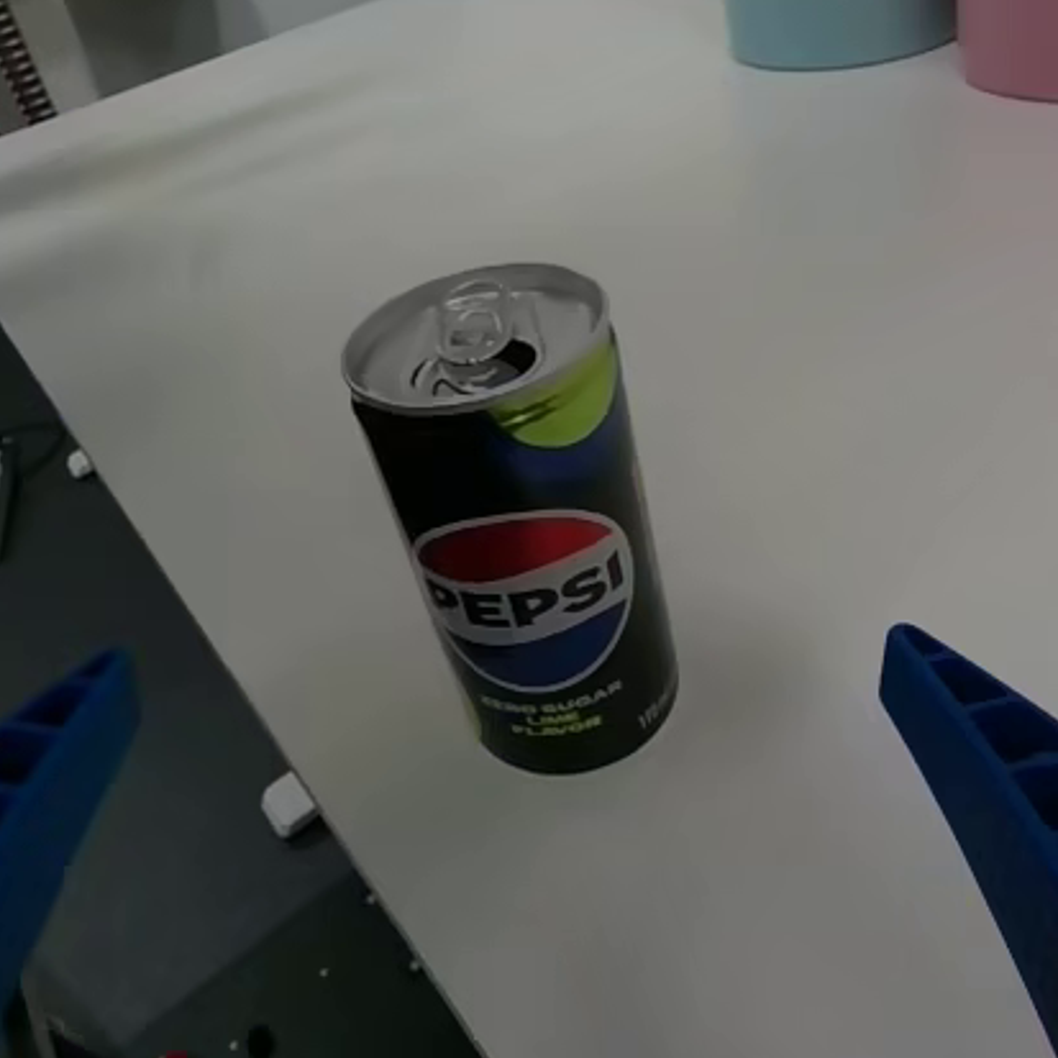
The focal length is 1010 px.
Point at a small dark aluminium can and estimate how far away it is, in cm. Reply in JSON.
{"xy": [503, 439], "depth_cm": 17.5}
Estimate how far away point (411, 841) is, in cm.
21.7
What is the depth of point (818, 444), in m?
0.300
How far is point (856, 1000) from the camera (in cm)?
17.1
